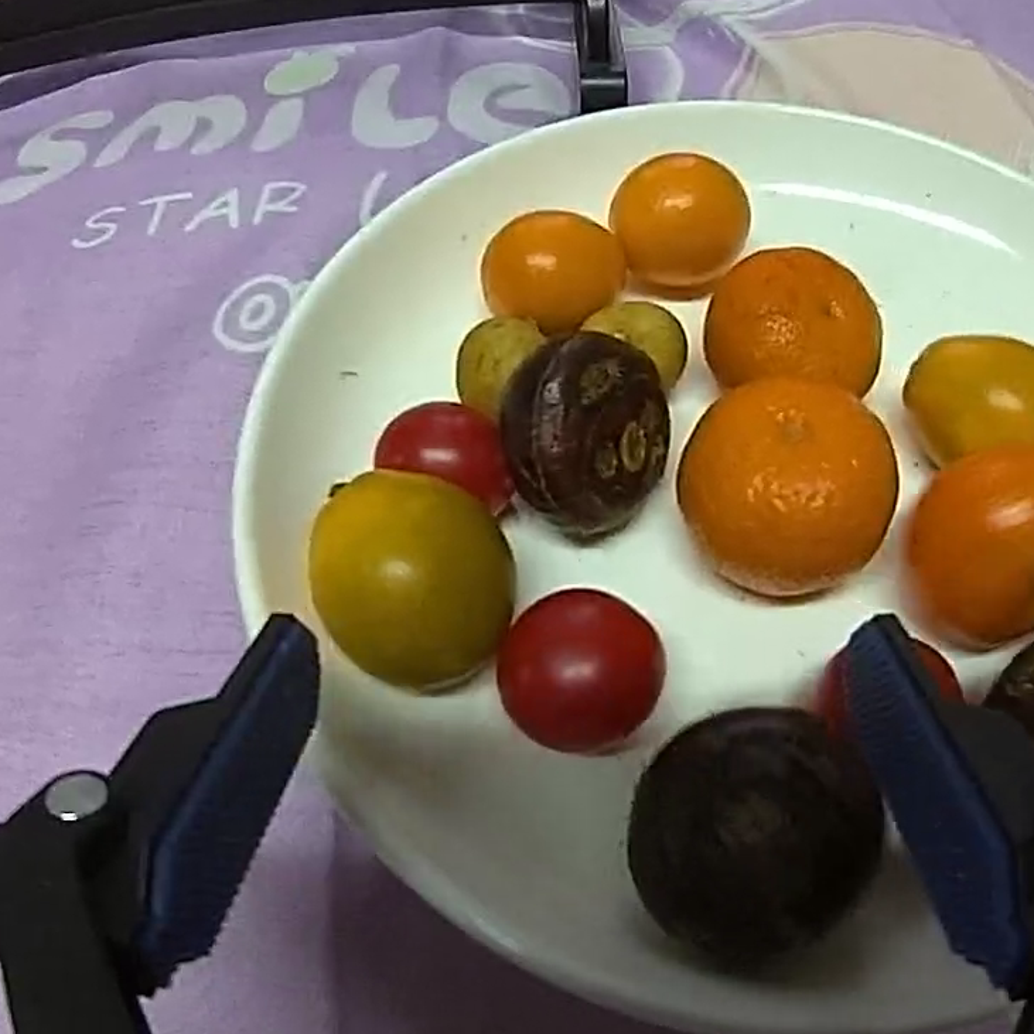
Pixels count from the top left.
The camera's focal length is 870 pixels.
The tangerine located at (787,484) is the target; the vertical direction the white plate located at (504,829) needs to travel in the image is up.
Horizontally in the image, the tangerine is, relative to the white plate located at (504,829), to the right.
